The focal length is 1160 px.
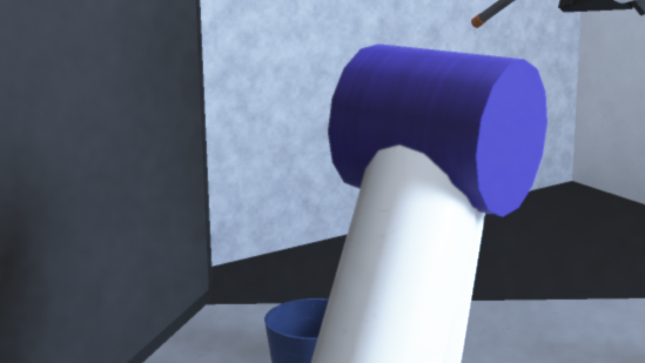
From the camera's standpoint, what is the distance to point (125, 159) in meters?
0.76

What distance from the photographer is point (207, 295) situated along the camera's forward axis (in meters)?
0.91

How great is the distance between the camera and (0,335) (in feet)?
2.09

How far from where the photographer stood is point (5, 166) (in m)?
0.63

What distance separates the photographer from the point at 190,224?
867 mm

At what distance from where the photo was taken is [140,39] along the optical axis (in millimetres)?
766

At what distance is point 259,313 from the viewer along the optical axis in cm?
122.2

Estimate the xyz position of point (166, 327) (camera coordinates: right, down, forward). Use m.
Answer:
(-0.114, 0.106, 0.841)

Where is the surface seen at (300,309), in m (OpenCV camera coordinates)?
(-0.019, 0.111, 1.003)

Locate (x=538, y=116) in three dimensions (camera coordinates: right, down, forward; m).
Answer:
(0.102, -0.031, 0.554)

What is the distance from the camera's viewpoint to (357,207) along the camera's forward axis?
0.54 meters

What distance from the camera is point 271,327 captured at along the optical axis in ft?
3.12
